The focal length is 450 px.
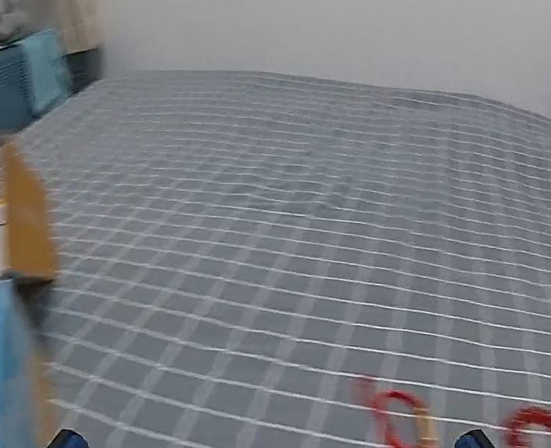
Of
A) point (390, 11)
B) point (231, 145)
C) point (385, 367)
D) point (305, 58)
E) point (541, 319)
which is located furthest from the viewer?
point (305, 58)

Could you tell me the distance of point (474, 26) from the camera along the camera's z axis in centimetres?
100.2

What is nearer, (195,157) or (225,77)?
(195,157)

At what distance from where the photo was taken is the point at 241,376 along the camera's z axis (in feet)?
1.245

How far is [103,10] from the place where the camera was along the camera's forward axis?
124.1cm

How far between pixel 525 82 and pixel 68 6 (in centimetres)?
127.3

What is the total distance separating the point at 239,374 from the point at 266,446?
0.082 m

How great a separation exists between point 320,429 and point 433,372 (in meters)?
0.128

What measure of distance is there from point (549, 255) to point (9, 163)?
69.2 centimetres

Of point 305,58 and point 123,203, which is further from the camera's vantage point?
point 305,58

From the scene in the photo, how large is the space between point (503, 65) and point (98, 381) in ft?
3.775

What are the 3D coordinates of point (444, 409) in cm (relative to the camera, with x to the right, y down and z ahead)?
(14.7, 15.5, 34.3)

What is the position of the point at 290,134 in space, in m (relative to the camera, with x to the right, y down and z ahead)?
(0.031, -0.192, 0.949)

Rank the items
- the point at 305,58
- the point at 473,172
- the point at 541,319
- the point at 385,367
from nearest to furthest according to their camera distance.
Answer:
1. the point at 385,367
2. the point at 541,319
3. the point at 473,172
4. the point at 305,58

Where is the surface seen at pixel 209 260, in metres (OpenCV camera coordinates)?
(-0.082, 0.044, 0.550)

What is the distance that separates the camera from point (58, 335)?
0.416 m

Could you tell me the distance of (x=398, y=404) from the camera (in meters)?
0.349

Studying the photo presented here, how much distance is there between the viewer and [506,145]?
90.0cm

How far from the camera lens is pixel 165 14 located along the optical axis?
1.207 metres

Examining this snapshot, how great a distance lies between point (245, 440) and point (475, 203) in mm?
584

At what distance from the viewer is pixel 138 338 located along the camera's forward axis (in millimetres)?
418

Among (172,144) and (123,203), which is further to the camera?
(172,144)

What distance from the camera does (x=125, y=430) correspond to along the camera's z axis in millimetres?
320
